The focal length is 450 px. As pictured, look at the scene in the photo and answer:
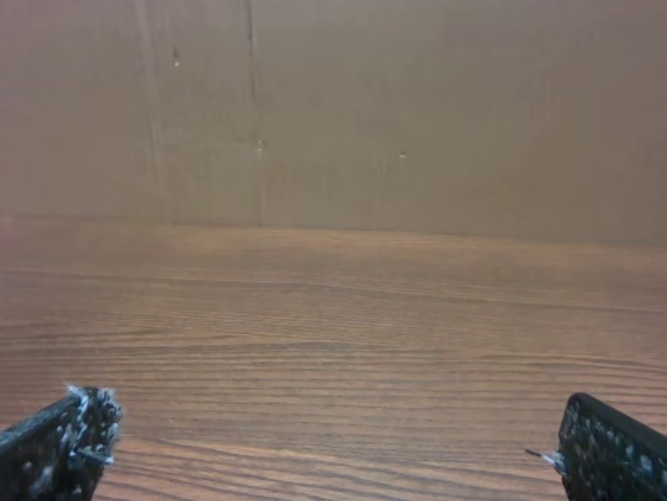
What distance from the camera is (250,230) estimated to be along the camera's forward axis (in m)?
0.640

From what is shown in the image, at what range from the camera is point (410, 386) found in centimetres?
35.9

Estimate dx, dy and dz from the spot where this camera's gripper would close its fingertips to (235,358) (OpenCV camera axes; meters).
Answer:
(-0.086, 0.058, 0.295)

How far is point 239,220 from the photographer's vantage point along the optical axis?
65.3cm

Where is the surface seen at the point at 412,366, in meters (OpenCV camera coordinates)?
(0.066, 0.098, 0.379)

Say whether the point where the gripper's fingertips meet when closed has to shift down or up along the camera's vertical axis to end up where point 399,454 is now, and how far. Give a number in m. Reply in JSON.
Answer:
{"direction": "down", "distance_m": 0.102}

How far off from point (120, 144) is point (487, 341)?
0.537 meters

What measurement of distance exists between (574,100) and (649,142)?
0.111 metres

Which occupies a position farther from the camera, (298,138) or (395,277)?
(298,138)

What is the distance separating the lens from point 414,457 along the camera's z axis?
299mm

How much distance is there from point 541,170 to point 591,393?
31.8 centimetres

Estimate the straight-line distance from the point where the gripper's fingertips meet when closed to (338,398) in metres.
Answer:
0.264

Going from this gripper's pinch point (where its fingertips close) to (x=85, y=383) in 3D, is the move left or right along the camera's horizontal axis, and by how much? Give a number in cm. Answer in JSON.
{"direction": "left", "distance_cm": 20.0}

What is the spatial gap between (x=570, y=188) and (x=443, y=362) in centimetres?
33.9

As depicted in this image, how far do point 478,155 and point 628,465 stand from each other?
0.545 meters

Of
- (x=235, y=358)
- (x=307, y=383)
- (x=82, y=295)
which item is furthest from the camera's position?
(x=82, y=295)

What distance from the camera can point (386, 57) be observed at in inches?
21.24

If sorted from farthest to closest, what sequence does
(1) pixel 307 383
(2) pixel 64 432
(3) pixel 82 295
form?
(3) pixel 82 295 → (1) pixel 307 383 → (2) pixel 64 432

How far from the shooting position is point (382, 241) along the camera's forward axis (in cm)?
60.5

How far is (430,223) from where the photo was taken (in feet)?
2.040

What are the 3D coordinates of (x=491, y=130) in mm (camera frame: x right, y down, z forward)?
(198, -151, 560)

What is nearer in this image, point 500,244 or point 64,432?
point 64,432

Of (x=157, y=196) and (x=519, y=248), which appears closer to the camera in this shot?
(x=519, y=248)

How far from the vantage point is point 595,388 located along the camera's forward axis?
0.354 m

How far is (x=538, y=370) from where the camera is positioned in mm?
373

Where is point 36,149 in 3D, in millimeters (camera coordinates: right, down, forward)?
(-420, -143, 643)

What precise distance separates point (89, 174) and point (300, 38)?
1.181 feet
